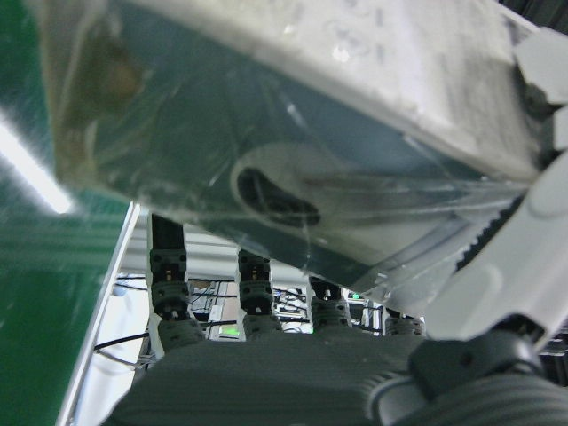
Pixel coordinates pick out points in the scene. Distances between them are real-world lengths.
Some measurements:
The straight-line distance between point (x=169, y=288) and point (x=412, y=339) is 11.5 cm.
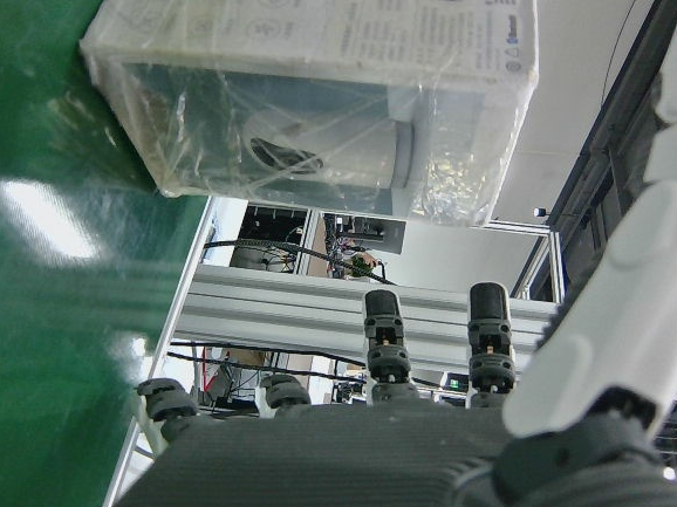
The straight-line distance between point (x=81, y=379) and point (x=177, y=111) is 10.9 cm.
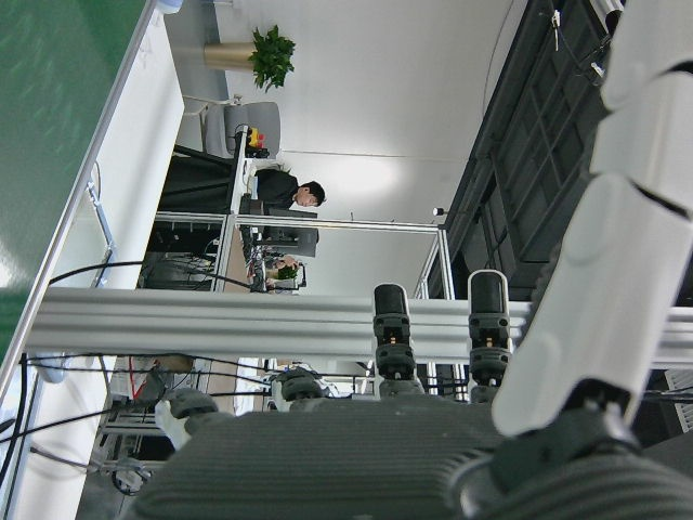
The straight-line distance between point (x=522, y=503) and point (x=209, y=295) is 47.0 cm.
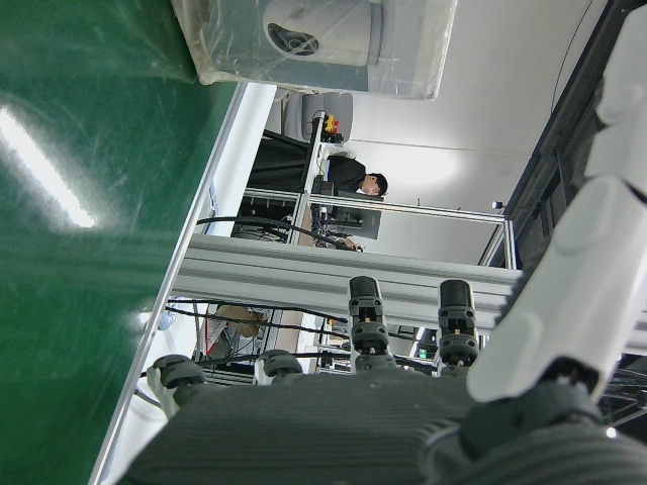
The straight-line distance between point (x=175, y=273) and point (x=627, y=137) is 27.6 cm.
